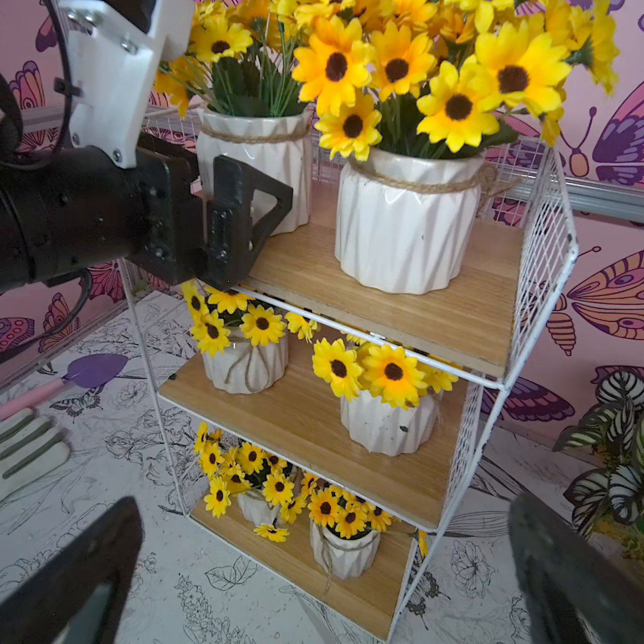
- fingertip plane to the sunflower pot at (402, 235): 15.2 centimeters.
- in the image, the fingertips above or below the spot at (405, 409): Below.
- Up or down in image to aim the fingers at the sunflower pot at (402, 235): Up.
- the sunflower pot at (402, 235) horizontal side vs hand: Right.
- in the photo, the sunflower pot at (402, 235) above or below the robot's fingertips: Above.
